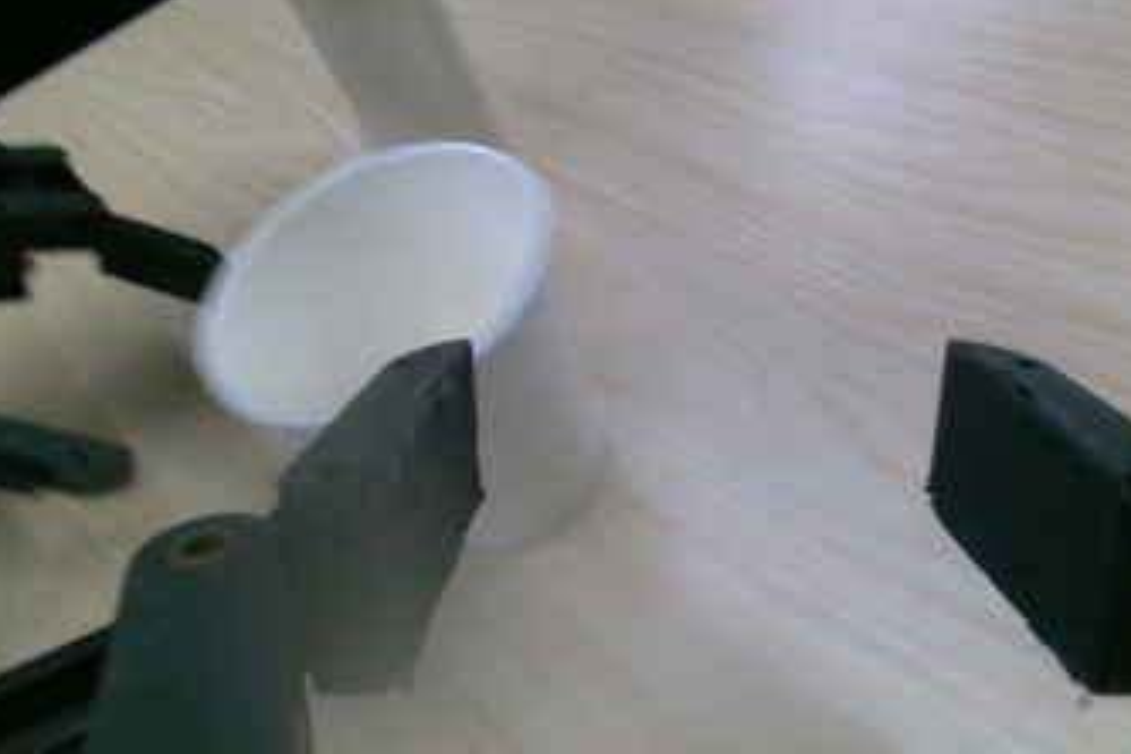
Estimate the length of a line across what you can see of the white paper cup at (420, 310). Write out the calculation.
Actual size ≈ 9.1 cm
Edges: (260, 223), (585, 399)
Apparent size = √((585 - 260)² + (399 - 223)²) = 370 px
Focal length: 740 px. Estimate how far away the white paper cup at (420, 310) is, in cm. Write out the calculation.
Distance from the camera = focal length · actual size / apparent size = 740 · 9.1 / 370 = 18.2 cm
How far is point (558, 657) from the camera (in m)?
0.190
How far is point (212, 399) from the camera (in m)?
0.272
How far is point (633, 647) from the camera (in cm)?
18.8
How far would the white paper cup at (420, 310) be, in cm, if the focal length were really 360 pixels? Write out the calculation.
Distance from the camera = focal length · actual size / apparent size = 360 · 9.1 / 370 = 8.9 cm
